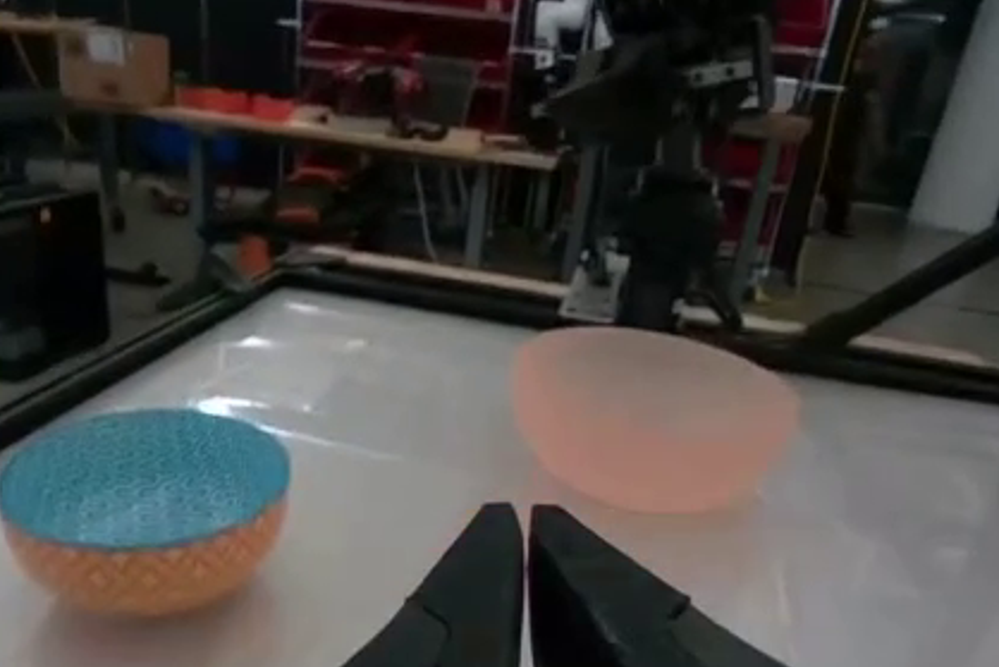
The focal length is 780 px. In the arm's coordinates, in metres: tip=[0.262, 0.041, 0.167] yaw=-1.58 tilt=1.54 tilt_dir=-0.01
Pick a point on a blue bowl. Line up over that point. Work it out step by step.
Blue bowl: at (144, 500)
Going straight down, the gripper lands: below the image
Offset right in the image ~ -0.158 m
Offset up in the image ~ 0.249 m
Image right, in the arm's axes = (cos(yaw), sin(yaw)) = (cos(-1.58), sin(-1.58)) = (-0.009, -1.000)
Image up, in the arm's axes = (-sin(yaw), cos(yaw)) = (1.000, -0.009)
Move = offset right * image right + offset up * image up = -0.158 * (-0.009, -1.000) + 0.249 * (1.000, -0.009) = (0.250, 0.156) m
Goal = tip + move = (0.262, 0.041) + (0.250, 0.156) = (0.512, 0.197) m
Length of the move = sqrt(0.250**2 + 0.156**2) = 0.295 m
Lined up to begin with (within 0.02 m)? 0.295 >= 0.02, so no
